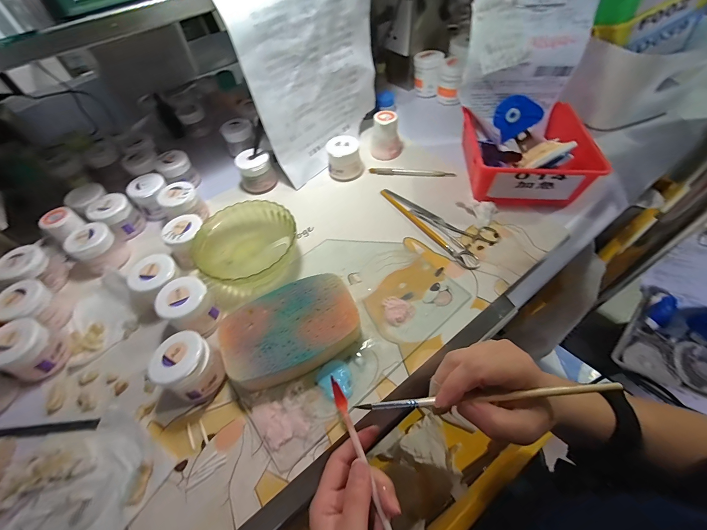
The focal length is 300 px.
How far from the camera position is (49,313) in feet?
1.134

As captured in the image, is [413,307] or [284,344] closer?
[284,344]

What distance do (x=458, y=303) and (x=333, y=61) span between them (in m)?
0.382

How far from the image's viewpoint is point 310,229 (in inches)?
16.72

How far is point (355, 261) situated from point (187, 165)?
12.75 inches

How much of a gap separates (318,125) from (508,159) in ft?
0.975

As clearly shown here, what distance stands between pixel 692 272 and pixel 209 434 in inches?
29.46

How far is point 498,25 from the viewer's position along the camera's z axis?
1.314 feet

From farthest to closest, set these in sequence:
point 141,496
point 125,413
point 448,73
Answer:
point 448,73 → point 125,413 → point 141,496

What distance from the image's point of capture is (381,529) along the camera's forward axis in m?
0.234

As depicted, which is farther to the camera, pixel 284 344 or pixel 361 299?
pixel 361 299

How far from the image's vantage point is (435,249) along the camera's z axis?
0.386 m

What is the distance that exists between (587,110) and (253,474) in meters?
0.694

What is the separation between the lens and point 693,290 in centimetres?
51.5

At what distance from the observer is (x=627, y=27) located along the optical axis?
0.438 meters

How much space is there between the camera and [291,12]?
35.9 cm

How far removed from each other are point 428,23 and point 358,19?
28.1 cm

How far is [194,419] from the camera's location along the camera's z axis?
11.39 inches

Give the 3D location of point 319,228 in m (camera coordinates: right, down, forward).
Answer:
(-0.048, -0.052, 0.427)

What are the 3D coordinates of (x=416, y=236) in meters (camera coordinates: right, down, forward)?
(0.085, -0.038, 0.402)

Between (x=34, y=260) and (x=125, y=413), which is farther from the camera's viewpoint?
(x=34, y=260)

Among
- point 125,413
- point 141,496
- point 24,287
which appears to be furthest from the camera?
point 24,287

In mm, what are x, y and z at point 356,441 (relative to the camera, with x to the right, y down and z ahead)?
(3, 149, 251)
